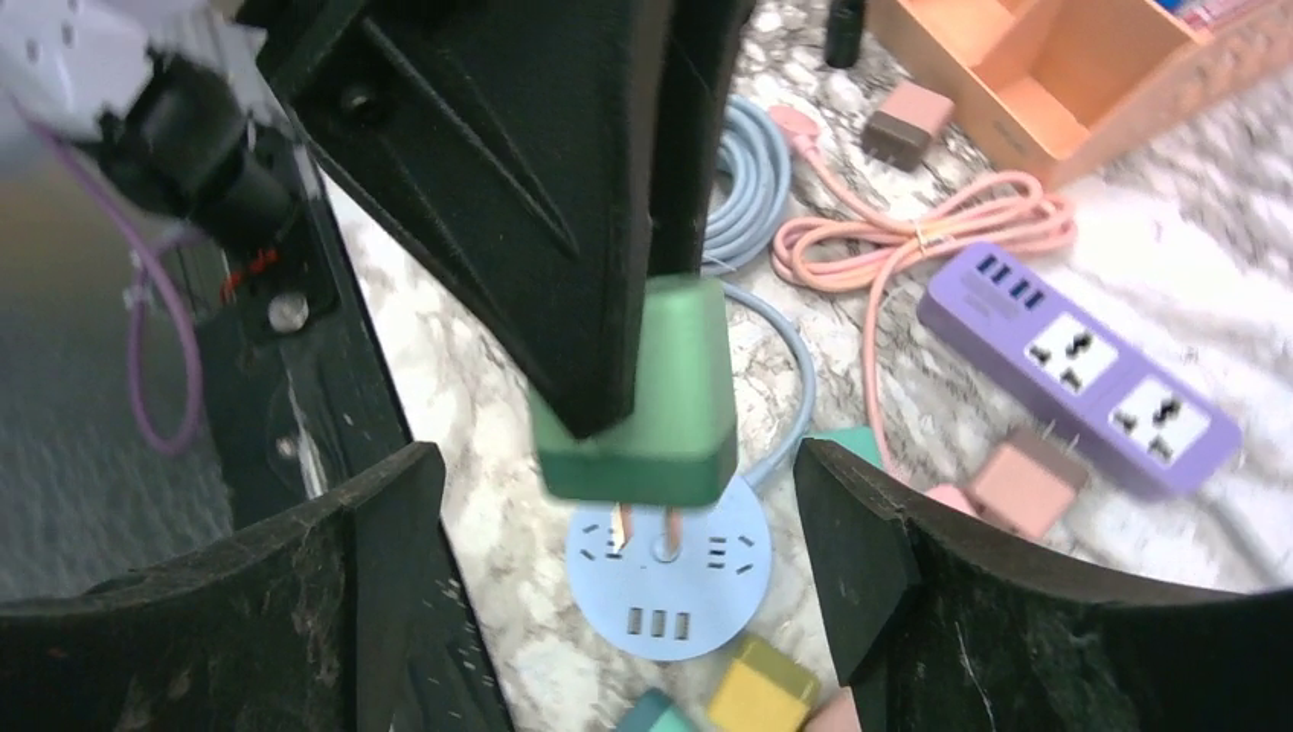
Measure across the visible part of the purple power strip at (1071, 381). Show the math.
Real span ≈ 5.7 cm
Opposite edges: (1042, 421), (1109, 331)
Span in the image = √((1109 - 1042)² + (421 - 331)²) = 112 px
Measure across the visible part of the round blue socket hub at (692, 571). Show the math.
Real span ≈ 10.4 cm
Opposite edges: (571, 593), (771, 557)
Span in the image = √((771 - 571)² + (593 - 557)²) = 203 px
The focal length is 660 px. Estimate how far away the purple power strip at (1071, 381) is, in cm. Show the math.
Distance from the camera = focal length × real span / span in the image = 660 × 5.7 / 112 = 33.6 cm
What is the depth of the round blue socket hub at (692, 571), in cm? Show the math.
Distance from the camera = focal length × real span / span in the image = 660 × 10.4 / 203 = 33.8 cm
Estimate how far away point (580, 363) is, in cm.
12.1
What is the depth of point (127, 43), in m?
0.358
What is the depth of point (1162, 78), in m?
0.338
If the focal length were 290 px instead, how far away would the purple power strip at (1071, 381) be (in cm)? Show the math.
Distance from the camera = focal length × real span / span in the image = 290 × 5.7 / 112 = 14.8 cm
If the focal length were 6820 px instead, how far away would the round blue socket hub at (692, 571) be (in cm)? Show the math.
Distance from the camera = focal length × real span / span in the image = 6820 × 10.4 / 203 = 349.4 cm
